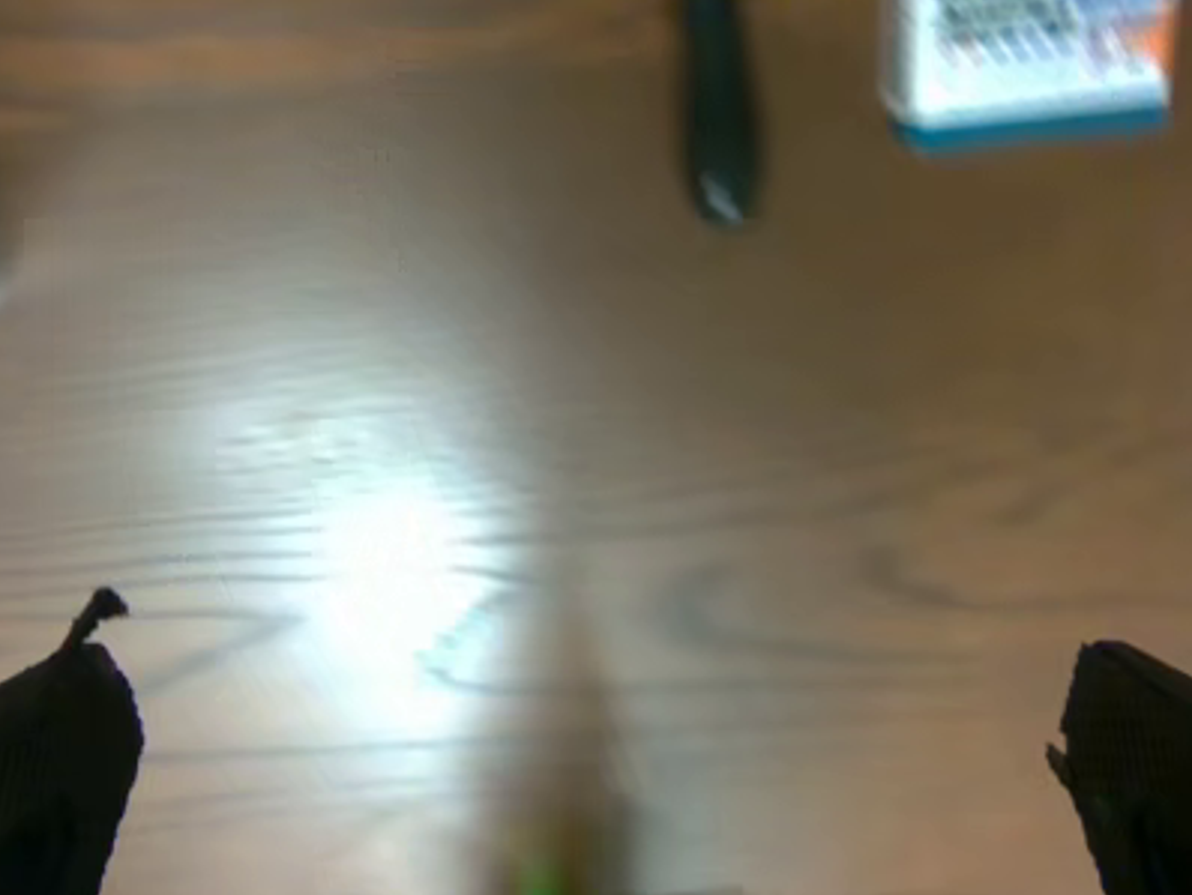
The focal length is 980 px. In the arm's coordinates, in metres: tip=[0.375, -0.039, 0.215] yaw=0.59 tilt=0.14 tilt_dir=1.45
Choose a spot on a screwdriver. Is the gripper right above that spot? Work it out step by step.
Screwdriver: at (723, 115)
Going straight down, the gripper lands at: (529, 254)
Offset right in the picture ≈ 0.056 m
Offset up in the picture ≈ 0.043 m
Picture right, in the arm's axes = (cos(yaw), sin(yaw)) = (cos(0.59), sin(0.59)) = (0.831, 0.556)
Picture up, in the arm's axes = (-sin(yaw), cos(yaw)) = (-0.556, 0.831)
Move = offset right × picture right + offset up × picture up = 0.056 × (0.831, 0.556) + 0.043 × (-0.556, 0.831) = (0.023, 0.067) m
Target = tip + move = (0.375, -0.039) + (0.023, 0.067) = (0.398, 0.028) m
Distance to move = √(0.023² + 0.067²) = 0.071 m
Lined up (within 0.02 m)? 0.071 ≥ 0.02, so no
